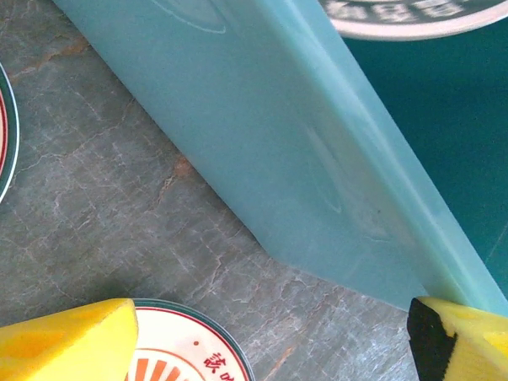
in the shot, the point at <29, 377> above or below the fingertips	below
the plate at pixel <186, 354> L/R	left
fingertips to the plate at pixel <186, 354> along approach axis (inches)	3.2
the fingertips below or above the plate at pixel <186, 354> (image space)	above
